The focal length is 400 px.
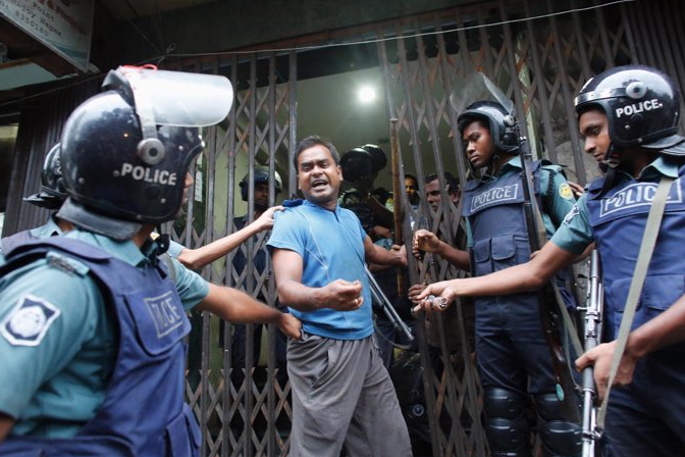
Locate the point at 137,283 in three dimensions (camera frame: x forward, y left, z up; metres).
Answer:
(1.10, 0.56, -0.15)

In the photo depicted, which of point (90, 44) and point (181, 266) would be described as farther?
point (90, 44)

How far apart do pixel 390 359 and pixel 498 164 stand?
205cm

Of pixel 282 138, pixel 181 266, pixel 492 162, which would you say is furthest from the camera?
pixel 282 138

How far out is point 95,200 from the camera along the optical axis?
114 centimetres

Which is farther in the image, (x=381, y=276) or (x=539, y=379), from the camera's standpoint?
(x=381, y=276)

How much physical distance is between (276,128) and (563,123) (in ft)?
7.90

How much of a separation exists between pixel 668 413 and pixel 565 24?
3.10m

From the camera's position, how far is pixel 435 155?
10.6 feet

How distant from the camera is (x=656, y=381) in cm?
149

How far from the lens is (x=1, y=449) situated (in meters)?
0.85

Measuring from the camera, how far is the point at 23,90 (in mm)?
4198

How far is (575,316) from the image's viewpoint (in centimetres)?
250

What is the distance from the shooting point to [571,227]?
1.91 m

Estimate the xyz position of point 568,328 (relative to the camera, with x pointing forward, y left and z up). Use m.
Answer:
(2.01, -1.14, -0.51)

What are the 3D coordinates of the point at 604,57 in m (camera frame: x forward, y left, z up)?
(3.12, -2.06, 1.34)

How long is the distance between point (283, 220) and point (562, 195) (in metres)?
1.66

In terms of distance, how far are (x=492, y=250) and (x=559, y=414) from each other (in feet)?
3.10

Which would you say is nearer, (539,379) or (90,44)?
(539,379)

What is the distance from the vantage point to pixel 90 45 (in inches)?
149

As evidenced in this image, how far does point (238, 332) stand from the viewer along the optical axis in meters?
3.77

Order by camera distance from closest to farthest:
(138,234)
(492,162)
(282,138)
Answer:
(138,234), (492,162), (282,138)

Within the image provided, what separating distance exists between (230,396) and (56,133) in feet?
10.4
